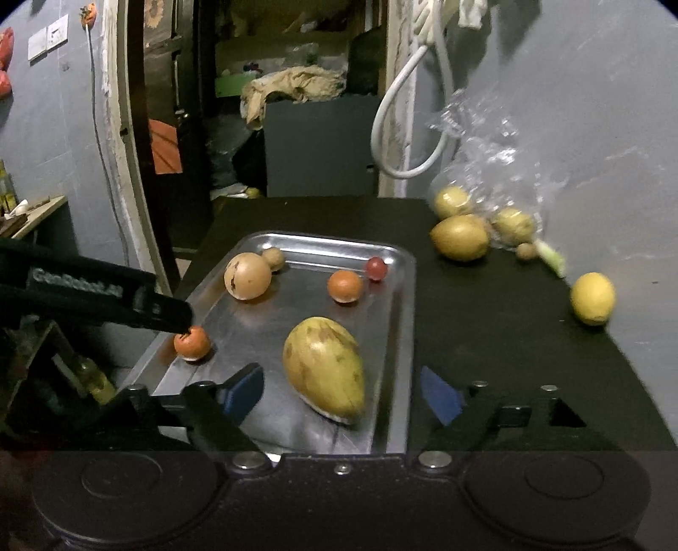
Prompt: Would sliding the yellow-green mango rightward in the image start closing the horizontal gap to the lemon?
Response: yes

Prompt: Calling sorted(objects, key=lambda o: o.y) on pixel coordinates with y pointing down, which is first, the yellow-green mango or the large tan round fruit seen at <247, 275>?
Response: the large tan round fruit

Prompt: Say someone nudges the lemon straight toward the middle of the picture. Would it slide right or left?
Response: left

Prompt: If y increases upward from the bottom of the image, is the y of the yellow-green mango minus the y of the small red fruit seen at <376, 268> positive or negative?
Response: negative

